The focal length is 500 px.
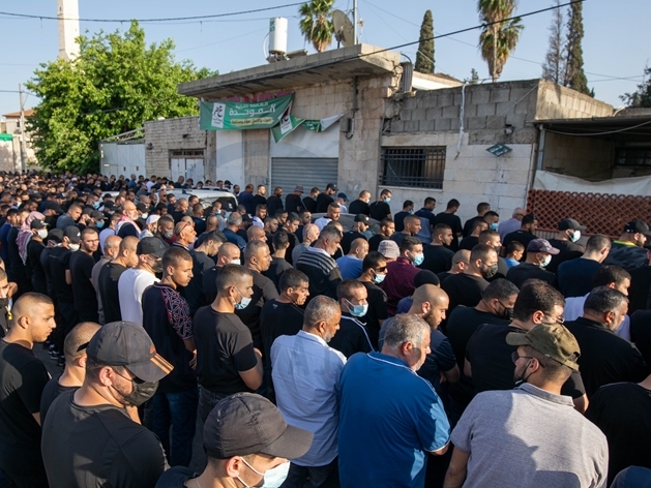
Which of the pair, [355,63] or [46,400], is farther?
[355,63]

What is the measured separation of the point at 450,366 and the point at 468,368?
142mm

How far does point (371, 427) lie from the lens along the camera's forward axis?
2.73 metres

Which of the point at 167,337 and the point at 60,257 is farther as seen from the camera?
the point at 60,257

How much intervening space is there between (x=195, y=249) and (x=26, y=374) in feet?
12.1

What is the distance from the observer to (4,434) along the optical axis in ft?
8.92

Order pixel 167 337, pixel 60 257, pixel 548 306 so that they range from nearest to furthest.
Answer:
pixel 548 306, pixel 167 337, pixel 60 257

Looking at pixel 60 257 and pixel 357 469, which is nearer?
pixel 357 469

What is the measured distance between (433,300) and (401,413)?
1268 millimetres

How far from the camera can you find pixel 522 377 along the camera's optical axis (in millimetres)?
2538

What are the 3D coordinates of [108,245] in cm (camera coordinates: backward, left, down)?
(-555, 254, 2)

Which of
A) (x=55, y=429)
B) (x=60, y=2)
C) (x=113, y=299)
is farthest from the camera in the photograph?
(x=60, y=2)

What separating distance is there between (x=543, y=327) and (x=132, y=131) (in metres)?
25.8

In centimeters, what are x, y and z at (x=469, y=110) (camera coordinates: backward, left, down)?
(-1202, -322, -305)

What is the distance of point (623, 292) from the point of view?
14.8 ft

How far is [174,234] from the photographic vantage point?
609 centimetres

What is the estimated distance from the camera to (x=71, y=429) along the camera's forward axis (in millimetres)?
1930

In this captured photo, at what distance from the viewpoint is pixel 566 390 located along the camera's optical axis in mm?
3007

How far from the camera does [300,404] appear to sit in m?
3.15

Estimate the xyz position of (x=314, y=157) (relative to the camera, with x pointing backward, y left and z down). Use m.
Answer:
(-15.63, 0.41, -2.67)

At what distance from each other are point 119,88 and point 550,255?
24850 mm

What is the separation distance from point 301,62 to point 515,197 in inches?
262

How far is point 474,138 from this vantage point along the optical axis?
1202 cm
